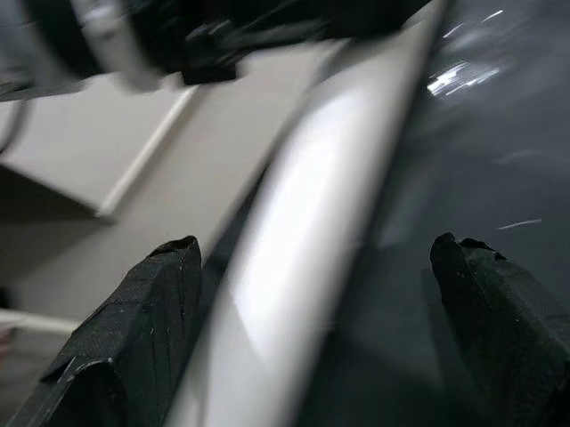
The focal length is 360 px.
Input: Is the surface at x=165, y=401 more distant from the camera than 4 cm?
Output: Yes
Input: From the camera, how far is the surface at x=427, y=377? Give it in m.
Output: 0.094 m.
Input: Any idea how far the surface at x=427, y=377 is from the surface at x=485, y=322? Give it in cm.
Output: Around 2.8 cm, point to point.
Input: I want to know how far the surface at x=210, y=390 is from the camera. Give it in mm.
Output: 92 mm or so.
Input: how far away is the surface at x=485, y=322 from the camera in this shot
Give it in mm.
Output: About 76 mm from the camera.
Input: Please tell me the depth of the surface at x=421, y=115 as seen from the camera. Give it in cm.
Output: 13.6 cm.
